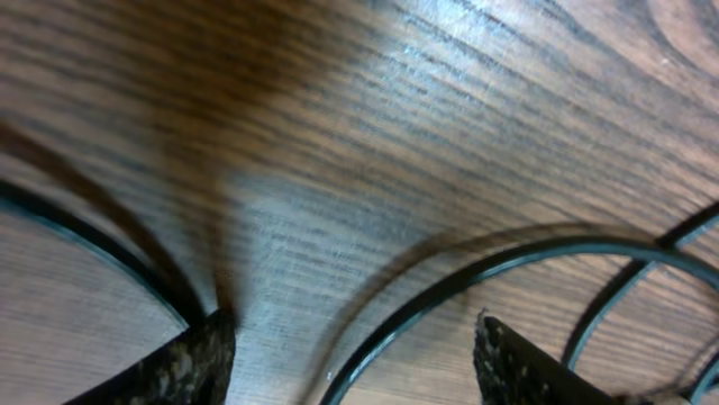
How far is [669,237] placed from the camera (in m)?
0.10

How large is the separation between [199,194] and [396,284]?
0.05 meters

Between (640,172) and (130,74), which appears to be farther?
(640,172)

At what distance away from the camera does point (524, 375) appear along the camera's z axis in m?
0.07

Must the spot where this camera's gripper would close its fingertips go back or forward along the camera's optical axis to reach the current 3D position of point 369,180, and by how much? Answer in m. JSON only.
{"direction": "back", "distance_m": 0.017}

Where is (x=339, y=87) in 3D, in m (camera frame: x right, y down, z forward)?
(-0.004, -0.022, 0.068)

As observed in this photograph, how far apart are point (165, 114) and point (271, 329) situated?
0.06m

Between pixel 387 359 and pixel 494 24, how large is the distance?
9.3 centimetres

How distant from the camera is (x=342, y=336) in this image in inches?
4.07

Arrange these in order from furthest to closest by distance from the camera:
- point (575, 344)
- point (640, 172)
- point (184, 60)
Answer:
point (575, 344), point (640, 172), point (184, 60)

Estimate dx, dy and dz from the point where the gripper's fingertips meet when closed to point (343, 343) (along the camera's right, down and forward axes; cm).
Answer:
(-0.4, 0.7, 1.0)

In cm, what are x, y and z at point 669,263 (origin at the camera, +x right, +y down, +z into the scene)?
(8.4, 1.7, 9.8)

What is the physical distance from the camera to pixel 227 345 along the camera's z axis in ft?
0.30

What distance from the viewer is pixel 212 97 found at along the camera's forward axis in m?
0.07

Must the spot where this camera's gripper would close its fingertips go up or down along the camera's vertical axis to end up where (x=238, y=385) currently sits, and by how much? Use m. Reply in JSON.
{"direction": "down", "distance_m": 0.022}

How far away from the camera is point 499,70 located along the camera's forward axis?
0.07 meters

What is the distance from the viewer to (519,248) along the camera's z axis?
0.302 ft

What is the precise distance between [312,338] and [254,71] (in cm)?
7.2

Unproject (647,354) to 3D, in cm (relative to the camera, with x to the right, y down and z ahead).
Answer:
(9.7, 5.1, 12.2)

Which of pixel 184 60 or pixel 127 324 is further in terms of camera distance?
pixel 127 324

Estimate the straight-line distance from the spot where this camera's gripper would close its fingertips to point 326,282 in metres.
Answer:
0.02

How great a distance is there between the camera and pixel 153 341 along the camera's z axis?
0.10 metres

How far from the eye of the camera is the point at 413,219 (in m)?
0.09

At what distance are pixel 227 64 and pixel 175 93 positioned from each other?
1.1 cm

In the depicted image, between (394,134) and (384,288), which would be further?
(384,288)

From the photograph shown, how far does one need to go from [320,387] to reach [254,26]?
0.10 meters

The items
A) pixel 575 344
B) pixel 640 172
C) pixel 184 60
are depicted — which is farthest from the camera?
pixel 575 344
